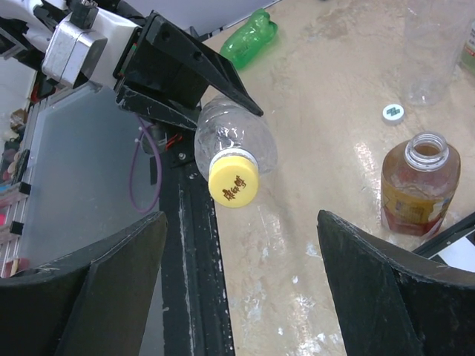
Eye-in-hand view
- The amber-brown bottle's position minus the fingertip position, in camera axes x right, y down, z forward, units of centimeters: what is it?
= (14.8, -2.9, 8.8)
